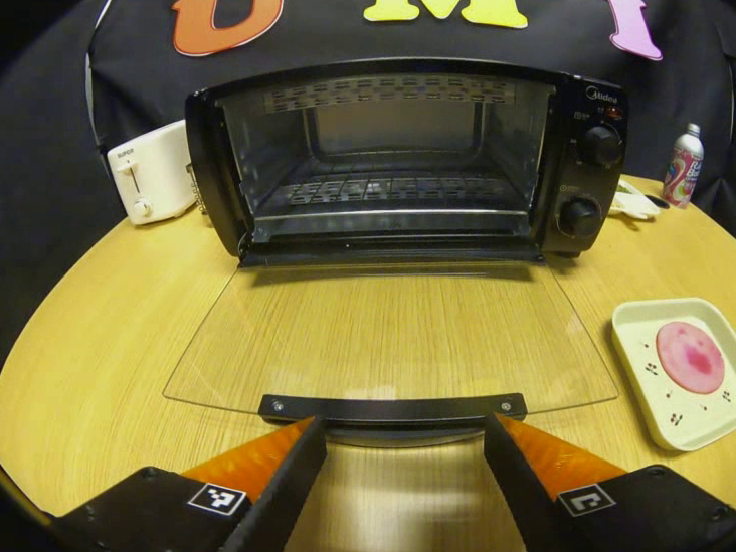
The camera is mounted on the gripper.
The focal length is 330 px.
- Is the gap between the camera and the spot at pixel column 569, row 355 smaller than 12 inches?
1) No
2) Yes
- 2) Yes
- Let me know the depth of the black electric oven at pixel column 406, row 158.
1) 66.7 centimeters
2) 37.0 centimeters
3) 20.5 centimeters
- 2) 37.0 centimeters
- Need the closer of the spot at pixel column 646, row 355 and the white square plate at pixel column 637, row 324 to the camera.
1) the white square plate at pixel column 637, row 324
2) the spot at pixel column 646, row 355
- 2) the spot at pixel column 646, row 355
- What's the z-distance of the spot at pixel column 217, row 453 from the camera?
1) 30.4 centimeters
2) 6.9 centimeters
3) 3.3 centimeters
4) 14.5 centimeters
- 4) 14.5 centimeters
